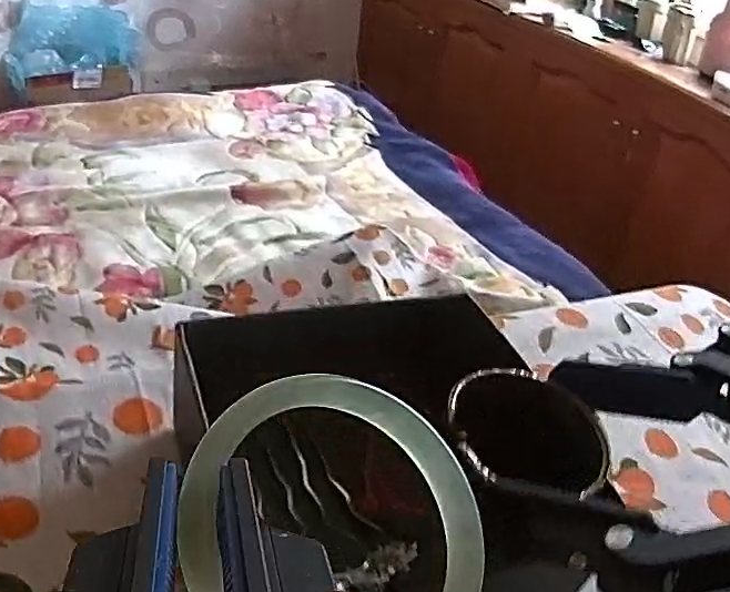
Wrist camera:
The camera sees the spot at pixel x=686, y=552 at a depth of 145 millimeters.
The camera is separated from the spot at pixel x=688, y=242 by 1380 millimeters.
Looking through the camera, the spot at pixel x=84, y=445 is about 258 millimeters away.
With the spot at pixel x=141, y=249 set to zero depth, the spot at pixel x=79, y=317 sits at -321 millimeters.
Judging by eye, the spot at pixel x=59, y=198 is 984 millimeters from the camera.
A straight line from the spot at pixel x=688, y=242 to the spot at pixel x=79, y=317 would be 1272 millimeters long.
